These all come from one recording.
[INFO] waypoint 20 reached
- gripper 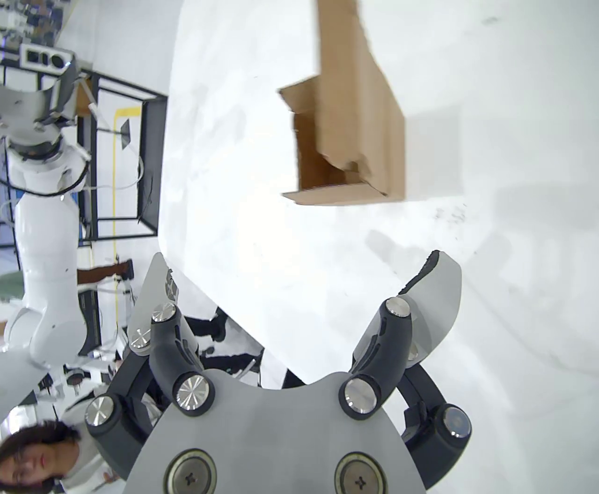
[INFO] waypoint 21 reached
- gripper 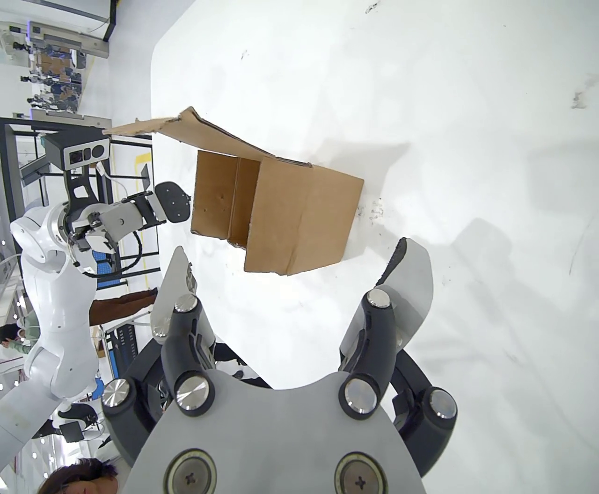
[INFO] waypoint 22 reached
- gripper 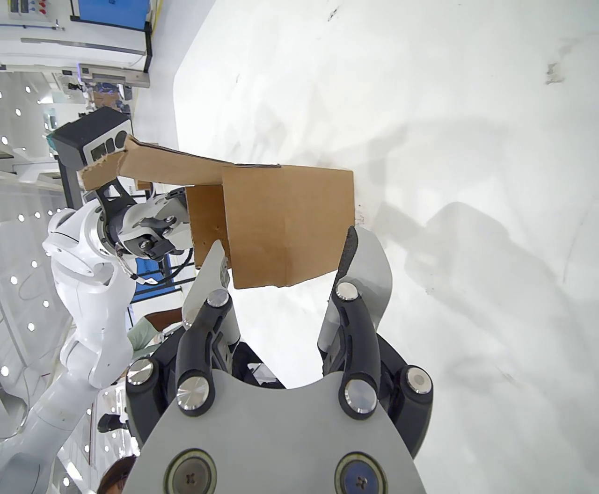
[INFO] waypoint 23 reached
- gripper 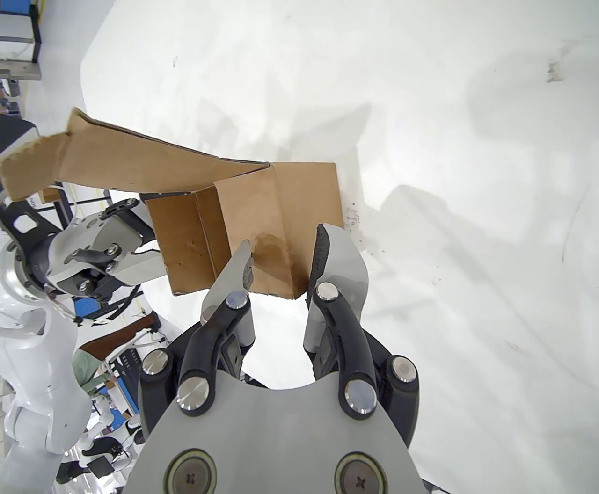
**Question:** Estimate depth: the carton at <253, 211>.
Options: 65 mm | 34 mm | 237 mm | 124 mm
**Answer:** 124 mm

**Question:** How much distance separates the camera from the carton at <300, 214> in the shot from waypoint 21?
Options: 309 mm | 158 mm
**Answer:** 158 mm

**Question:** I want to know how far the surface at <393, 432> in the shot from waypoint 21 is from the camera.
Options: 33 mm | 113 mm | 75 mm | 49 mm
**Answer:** 49 mm

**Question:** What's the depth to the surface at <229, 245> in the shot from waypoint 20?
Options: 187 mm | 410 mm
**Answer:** 410 mm

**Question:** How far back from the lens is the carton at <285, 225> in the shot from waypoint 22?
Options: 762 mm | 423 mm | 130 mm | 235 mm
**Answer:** 130 mm

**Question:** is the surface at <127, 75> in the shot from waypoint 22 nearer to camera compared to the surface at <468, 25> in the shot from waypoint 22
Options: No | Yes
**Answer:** No

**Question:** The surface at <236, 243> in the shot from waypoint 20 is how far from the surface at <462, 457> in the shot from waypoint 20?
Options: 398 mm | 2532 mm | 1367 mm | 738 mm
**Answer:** 398 mm

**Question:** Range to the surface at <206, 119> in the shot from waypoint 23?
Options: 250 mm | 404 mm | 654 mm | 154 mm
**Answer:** 250 mm

